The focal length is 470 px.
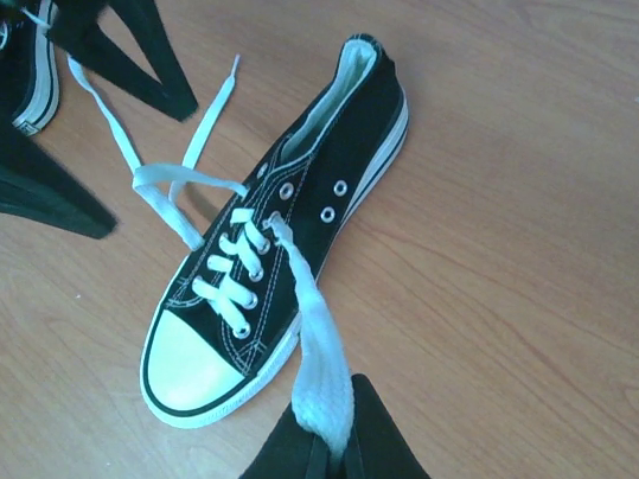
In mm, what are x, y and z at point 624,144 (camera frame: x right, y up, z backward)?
(187, 58, -277)

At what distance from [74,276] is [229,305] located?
161 mm

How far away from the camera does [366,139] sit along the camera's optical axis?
0.914ft

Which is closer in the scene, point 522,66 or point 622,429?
point 622,429

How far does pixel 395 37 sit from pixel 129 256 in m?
0.253

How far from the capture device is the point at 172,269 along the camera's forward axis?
333 mm

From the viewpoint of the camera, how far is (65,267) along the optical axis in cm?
35.6

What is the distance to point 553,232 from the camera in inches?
10.79

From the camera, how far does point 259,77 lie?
0.357m

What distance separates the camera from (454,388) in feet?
0.875

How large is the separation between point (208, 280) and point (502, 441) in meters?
0.189

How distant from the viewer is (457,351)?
271mm

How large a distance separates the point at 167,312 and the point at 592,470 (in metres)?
0.253

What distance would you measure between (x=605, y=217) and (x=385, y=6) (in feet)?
0.708

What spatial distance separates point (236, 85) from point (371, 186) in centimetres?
14.2

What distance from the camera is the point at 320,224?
27.3 cm

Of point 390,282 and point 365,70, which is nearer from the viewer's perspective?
point 365,70

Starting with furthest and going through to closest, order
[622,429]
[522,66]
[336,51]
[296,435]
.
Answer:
[336,51]
[522,66]
[622,429]
[296,435]

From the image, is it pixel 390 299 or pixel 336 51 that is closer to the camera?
pixel 390 299

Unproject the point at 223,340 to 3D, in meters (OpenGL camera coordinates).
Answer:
(-0.054, -0.057, -0.265)

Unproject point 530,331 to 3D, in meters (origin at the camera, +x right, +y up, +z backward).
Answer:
(0.121, -0.053, -0.264)

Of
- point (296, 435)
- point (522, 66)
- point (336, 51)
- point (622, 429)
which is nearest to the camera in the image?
point (296, 435)

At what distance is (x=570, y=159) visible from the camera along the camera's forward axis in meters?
0.282
